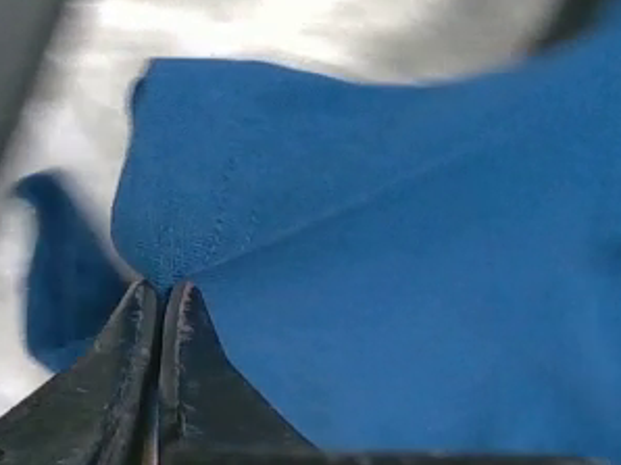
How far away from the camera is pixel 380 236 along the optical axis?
0.309 metres

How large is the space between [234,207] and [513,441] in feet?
0.501

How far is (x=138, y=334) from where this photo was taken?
0.112 metres

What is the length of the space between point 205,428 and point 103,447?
0.035 ft

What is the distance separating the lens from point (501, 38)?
0.314 meters

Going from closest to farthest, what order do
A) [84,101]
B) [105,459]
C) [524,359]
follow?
[105,459]
[84,101]
[524,359]

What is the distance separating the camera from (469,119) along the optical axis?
0.301 m

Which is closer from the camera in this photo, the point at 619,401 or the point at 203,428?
the point at 203,428

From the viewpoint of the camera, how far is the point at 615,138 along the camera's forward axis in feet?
1.038

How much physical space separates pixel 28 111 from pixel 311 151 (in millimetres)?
101

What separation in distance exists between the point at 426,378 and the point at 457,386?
1.3 centimetres

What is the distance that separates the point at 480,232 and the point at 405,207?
0.108ft

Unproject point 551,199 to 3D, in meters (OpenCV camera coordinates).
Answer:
(0.088, -0.013, 0.320)

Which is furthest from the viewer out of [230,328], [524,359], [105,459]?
[524,359]

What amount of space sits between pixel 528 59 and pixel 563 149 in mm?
36

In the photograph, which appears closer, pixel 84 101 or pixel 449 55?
pixel 84 101

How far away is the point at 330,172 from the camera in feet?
0.956

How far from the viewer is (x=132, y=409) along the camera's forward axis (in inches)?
3.53

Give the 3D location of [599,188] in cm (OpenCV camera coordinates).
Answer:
(10.6, -1.7, 32.0)

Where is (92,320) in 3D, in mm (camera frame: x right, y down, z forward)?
(-79, 32, 292)

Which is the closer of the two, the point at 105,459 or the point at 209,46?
the point at 105,459

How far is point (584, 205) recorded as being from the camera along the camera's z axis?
321mm

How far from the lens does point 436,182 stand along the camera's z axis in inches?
12.04
